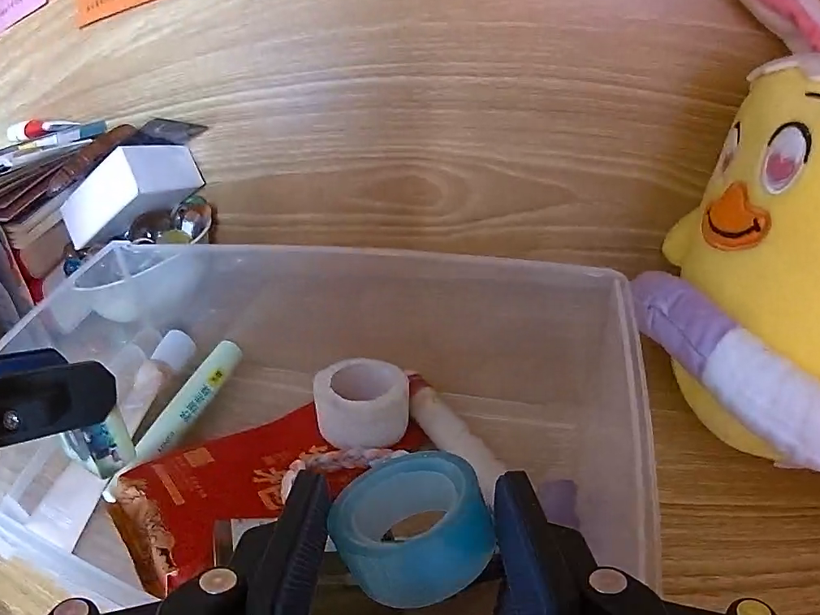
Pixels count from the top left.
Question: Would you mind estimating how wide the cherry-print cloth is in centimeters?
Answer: not in this picture

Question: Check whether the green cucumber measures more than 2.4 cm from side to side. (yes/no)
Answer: not visible

